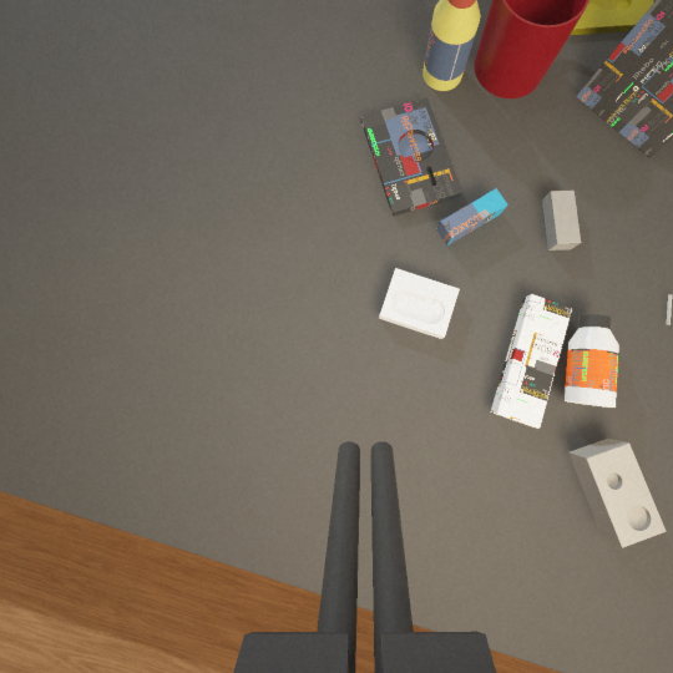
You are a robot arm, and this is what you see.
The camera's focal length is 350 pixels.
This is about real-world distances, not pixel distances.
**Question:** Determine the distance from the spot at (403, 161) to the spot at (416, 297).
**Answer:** 6.5 inches

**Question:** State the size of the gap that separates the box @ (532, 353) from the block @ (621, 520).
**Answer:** 1.9 inches

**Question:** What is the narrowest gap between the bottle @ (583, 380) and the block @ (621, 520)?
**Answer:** 1.4 inches

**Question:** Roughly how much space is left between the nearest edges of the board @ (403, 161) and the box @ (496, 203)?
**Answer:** 0.8 inches

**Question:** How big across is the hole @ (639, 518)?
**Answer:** 0.9 inches

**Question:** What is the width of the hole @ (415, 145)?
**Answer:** 1.7 inches

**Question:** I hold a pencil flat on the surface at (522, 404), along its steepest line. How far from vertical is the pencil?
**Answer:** 90°

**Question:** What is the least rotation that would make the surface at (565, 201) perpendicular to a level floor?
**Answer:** 90°

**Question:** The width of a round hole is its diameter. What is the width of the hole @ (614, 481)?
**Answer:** 0.6 inches

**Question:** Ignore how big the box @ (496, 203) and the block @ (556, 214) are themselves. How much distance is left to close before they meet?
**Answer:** 2.0 inches

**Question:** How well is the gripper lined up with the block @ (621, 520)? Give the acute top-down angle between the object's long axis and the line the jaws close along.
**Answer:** 72°

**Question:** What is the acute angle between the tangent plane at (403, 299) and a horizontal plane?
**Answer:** 1°

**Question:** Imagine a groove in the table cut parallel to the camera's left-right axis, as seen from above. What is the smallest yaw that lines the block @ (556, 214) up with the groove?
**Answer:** 88°

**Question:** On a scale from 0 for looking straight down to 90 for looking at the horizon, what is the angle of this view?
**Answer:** 9°

